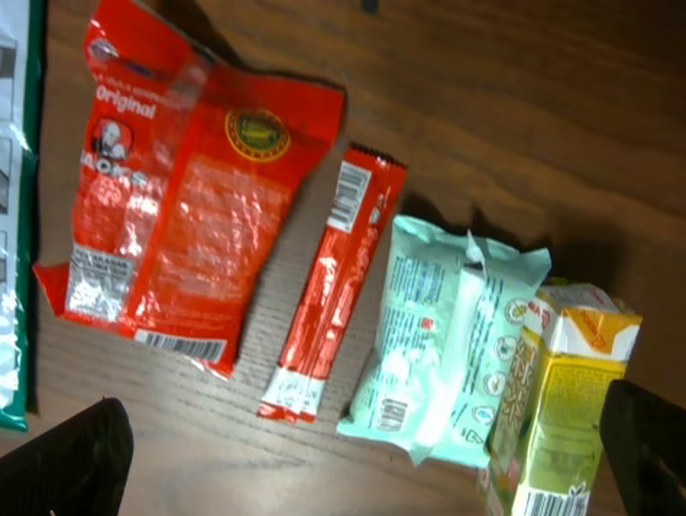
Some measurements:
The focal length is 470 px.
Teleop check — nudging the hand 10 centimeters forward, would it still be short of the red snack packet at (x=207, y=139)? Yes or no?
Yes.
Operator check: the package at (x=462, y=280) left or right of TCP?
Right.
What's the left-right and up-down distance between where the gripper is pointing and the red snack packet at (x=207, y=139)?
6.3 centimeters left, 3.4 centimeters up.
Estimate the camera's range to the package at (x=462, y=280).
22.8 centimeters.
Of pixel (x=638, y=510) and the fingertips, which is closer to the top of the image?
The fingertips.
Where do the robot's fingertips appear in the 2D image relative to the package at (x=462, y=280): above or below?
Below.
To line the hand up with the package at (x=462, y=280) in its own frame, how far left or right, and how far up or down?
5.2 centimeters right, 3.3 centimeters down.
